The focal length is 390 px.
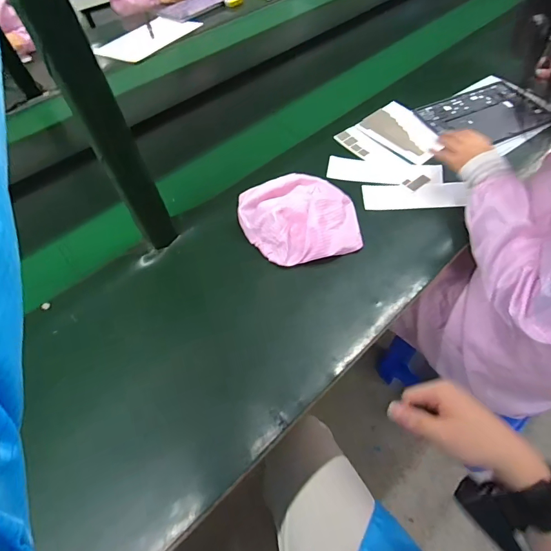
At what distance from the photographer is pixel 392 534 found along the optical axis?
1.954 feet

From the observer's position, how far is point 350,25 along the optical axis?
130.4 centimetres

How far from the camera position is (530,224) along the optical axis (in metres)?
0.529

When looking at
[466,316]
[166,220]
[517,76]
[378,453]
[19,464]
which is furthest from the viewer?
[378,453]

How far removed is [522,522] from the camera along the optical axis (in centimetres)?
38.3

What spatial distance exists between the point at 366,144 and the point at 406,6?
87.8cm

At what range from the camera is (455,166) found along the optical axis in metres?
0.618

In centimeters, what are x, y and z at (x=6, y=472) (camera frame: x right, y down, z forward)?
(-9.9, 7.0, 16.3)

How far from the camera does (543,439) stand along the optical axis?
1068 millimetres

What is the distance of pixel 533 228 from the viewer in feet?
1.779

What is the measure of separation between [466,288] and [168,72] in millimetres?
1066

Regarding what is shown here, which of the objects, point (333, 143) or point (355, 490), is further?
point (333, 143)

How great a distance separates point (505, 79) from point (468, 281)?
0.518 metres

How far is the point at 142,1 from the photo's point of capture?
1384 mm

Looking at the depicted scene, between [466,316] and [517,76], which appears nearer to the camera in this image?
[466,316]

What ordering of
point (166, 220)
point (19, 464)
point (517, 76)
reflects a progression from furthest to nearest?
point (517, 76) → point (166, 220) → point (19, 464)

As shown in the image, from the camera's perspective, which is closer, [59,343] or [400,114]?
[59,343]

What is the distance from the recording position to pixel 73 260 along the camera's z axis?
710 mm

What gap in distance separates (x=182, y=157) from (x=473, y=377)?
32.73 inches

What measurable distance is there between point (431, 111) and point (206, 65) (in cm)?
80.4

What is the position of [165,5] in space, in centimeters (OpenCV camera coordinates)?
(-41.7, -104.0, 136.6)

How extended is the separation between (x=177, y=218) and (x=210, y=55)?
837mm

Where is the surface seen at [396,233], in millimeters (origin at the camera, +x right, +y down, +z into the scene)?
(207, -76, 637)
